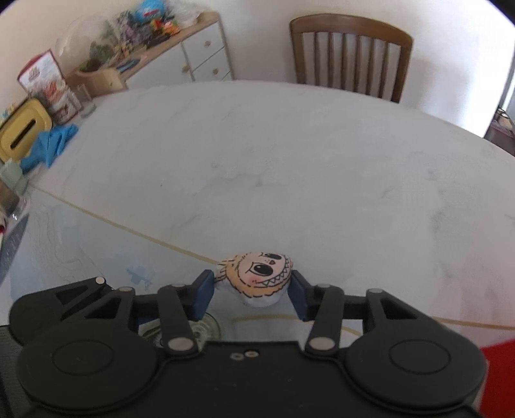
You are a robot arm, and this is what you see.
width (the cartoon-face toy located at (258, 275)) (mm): 41
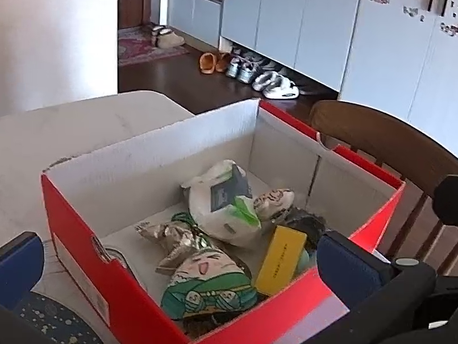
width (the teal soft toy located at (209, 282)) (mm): 70
